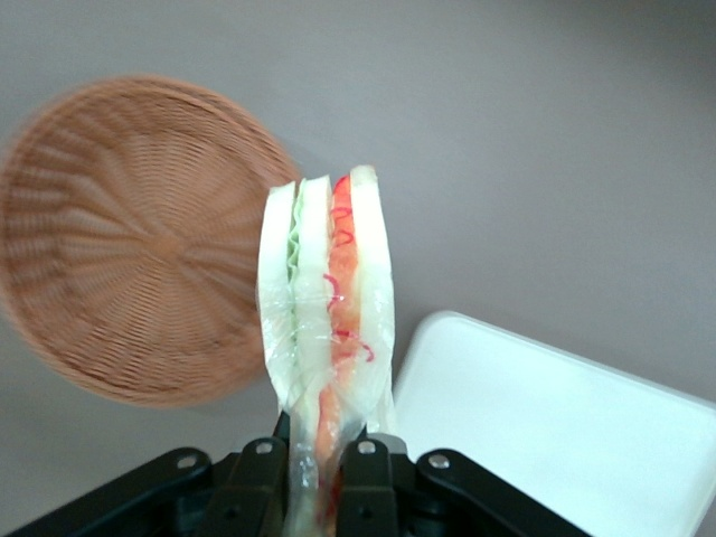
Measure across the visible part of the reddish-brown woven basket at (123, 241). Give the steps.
Physical size ≈ 29.2 cm
Opposite edges: (108, 397), (166, 79)
Size in the image = √((166 - 108)² + (397 - 79)²) = 323 px
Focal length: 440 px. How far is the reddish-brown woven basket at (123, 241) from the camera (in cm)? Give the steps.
Distance from the camera = focal length × physical size / size in the image = 440 × 29.2 / 323 = 39.8 cm
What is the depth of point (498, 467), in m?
0.473
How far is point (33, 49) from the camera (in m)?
0.406
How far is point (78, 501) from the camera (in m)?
0.094
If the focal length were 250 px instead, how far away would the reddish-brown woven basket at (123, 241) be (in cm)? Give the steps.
Distance from the camera = focal length × physical size / size in the image = 250 × 29.2 / 323 = 22.6 cm
